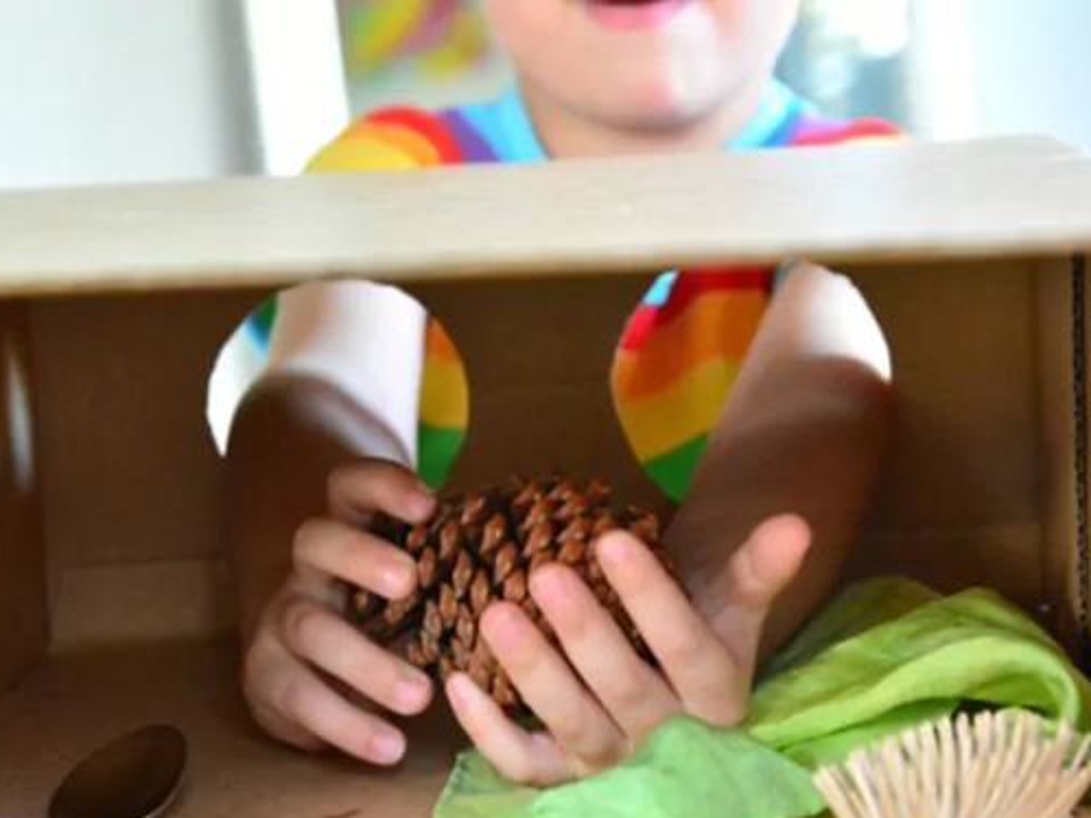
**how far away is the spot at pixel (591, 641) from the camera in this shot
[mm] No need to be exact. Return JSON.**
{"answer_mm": 773}

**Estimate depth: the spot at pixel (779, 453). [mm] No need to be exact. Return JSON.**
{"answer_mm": 922}

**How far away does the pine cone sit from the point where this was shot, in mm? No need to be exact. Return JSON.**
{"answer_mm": 838}

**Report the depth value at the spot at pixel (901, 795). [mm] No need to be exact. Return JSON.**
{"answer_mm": 716}

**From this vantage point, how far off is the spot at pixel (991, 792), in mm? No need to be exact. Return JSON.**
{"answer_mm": 722}

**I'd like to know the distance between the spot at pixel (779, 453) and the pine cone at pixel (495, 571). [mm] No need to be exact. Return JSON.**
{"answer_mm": 131}

